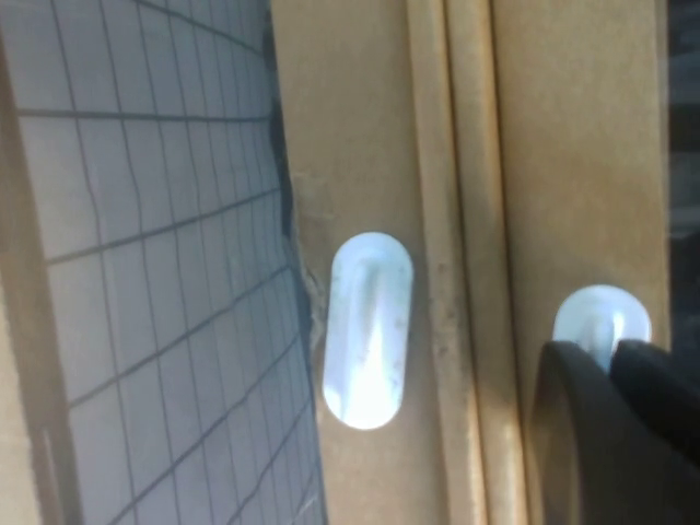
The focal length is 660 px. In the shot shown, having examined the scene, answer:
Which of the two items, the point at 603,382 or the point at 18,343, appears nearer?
the point at 603,382

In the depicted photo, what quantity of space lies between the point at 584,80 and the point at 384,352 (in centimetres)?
6.1

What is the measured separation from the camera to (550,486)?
0.342ft

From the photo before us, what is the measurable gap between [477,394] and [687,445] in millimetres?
42

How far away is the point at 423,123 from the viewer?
0.12 meters

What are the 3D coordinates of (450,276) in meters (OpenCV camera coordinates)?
(0.020, 0.001, 0.124)

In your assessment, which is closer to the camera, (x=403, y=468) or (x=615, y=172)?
(x=615, y=172)

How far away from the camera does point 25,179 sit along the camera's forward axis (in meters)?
0.17

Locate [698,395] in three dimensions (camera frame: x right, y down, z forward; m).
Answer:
(0.050, 0.018, 0.093)

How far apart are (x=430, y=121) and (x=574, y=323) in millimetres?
45

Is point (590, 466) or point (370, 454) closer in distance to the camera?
point (590, 466)

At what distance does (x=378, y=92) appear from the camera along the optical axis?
0.12 meters

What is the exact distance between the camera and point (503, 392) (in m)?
0.13

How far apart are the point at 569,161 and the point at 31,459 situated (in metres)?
0.14

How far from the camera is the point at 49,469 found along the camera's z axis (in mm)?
171

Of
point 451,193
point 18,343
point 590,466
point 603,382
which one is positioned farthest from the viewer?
point 18,343

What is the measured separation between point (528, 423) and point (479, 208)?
0.136 ft

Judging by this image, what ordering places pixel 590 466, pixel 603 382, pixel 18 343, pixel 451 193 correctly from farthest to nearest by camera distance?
pixel 18 343, pixel 451 193, pixel 603 382, pixel 590 466

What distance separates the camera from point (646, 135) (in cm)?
11.4

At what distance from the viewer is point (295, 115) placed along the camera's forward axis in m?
0.13

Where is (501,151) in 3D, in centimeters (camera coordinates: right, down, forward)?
(3.0, -2.2, 12.2)

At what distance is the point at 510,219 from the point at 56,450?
130 millimetres

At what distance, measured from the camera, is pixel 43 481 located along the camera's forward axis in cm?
16.9
